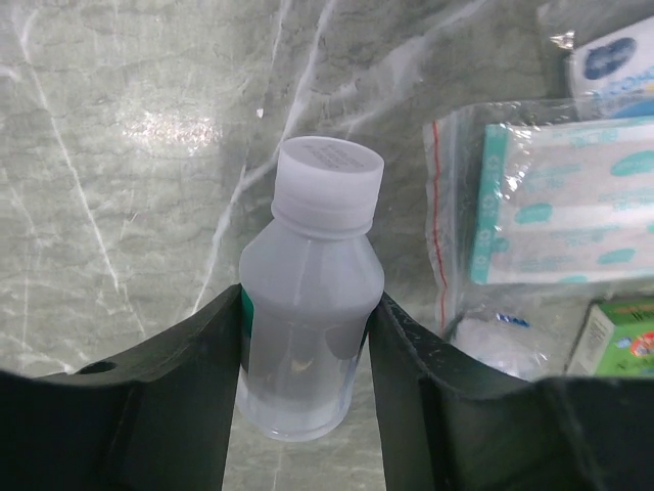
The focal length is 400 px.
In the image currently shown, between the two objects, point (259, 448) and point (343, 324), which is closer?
point (343, 324)

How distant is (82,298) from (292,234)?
4.36 inches

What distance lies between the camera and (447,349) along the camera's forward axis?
0.292 ft

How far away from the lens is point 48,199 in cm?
14.2

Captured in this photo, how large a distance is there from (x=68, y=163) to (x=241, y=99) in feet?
0.210

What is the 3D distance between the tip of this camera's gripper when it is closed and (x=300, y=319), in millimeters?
38

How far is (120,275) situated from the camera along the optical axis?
0.160 m

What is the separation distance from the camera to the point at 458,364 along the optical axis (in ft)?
0.259

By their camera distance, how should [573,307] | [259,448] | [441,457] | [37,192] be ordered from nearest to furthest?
[441,457], [37,192], [573,307], [259,448]

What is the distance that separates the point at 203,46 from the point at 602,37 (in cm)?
12.1

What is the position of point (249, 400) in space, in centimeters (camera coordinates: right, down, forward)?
(-2.5, 5.1, 13.3)

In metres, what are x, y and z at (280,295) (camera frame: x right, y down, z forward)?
(-0.012, 0.013, 0.111)

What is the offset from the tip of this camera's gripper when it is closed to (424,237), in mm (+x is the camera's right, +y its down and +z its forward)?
(45, -22, 7)

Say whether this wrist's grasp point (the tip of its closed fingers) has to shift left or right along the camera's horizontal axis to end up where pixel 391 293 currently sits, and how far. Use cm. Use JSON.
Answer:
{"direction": "right", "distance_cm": 3.4}

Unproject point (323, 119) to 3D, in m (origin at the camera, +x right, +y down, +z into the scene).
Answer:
(-0.001, -0.042, 0.131)

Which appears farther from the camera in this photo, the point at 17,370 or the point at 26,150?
the point at 17,370

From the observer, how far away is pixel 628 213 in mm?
137

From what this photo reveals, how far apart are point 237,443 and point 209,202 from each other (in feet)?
0.491

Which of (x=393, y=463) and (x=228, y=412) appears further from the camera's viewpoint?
(x=228, y=412)

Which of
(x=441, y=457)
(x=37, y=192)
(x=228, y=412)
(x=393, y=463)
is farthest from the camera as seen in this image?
(x=37, y=192)

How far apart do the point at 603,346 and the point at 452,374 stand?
0.471ft

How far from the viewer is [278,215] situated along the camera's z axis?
110 mm

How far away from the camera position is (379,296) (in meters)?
0.120

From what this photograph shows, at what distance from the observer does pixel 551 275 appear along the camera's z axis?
15.8cm

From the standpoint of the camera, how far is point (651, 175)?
0.126 m

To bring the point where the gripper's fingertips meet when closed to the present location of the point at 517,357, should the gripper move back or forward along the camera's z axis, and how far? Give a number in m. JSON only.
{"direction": "forward", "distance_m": 0.019}
